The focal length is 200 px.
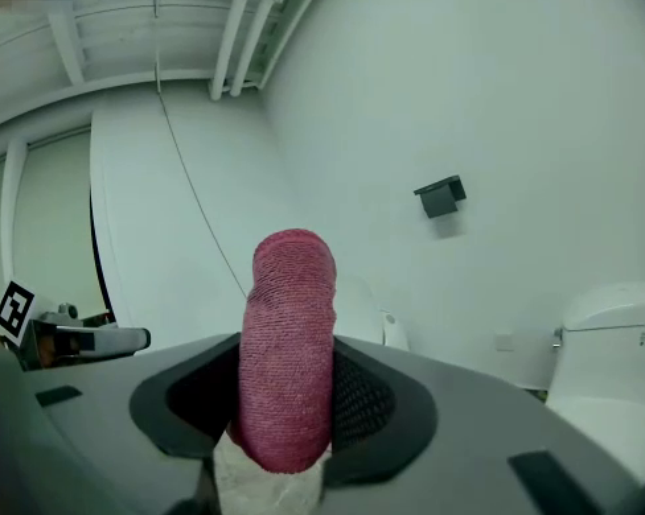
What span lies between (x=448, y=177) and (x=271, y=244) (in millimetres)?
837

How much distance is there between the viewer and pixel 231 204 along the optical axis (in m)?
1.352

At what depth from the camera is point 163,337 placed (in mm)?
1014

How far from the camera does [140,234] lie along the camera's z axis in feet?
3.205

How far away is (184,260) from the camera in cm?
113.6

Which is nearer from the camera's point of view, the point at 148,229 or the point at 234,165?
the point at 148,229

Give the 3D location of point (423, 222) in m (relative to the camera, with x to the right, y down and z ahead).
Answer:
(0.485, -0.159, 0.919)

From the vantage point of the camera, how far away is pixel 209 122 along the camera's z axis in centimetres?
128.0

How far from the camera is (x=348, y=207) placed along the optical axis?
126.0cm

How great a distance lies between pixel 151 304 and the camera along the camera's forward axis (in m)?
0.989

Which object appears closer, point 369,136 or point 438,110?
point 438,110

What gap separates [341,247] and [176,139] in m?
1.530

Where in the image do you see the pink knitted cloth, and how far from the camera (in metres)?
(287, 330), 0.078 metres

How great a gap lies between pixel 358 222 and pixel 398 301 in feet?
1.738

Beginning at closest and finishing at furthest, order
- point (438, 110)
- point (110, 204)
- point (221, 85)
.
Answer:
point (438, 110) < point (110, 204) < point (221, 85)

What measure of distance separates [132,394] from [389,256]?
3.886 feet

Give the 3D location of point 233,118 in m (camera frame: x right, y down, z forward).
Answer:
(-0.750, -1.236, 1.400)

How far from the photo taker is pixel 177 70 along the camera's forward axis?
3.060ft
